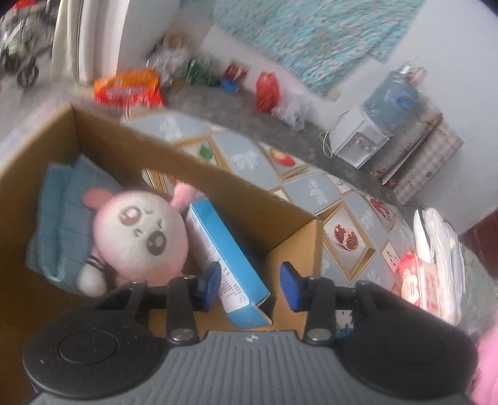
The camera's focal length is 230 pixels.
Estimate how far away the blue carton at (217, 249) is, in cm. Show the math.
Physical span ≈ 13.0 cm
Opposite edges: (191, 204), (261, 326)
Span in pixels = sqrt((261 - 191)^2 + (326 - 204)^2) = 141 px
Distance = focal length * physical span / span in pixels = 230 * 13.0 / 141 = 21.2 cm
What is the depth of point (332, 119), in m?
1.538
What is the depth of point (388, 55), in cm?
105.8
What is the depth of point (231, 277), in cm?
20.1
